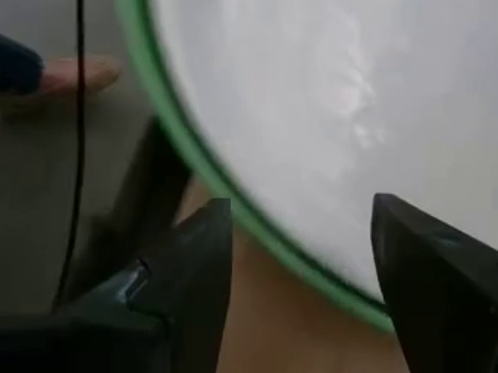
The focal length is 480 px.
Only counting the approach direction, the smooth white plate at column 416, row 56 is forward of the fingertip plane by 85 millimeters.
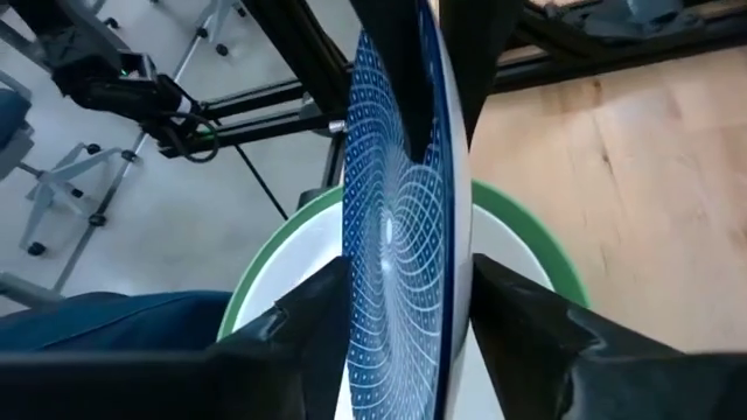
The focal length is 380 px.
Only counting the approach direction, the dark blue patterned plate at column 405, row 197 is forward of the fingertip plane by 21 millimeters.
